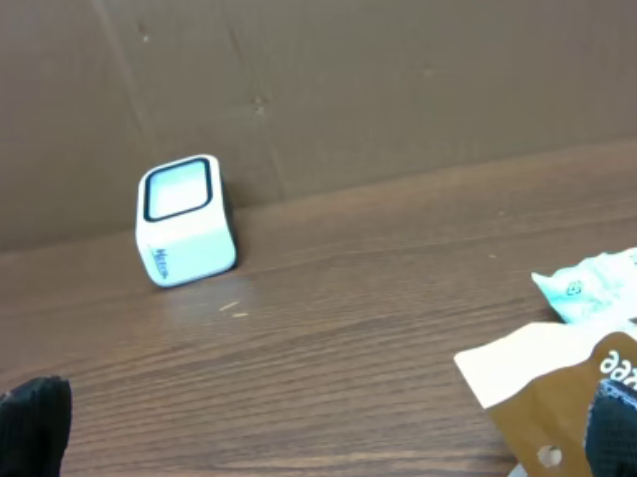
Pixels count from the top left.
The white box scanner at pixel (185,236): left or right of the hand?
My answer: left.
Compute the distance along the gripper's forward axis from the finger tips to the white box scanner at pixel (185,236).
Looks like 0.392 metres.
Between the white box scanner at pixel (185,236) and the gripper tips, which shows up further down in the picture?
The gripper tips are further down in the picture.
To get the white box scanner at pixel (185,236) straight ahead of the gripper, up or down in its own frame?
Shift down.
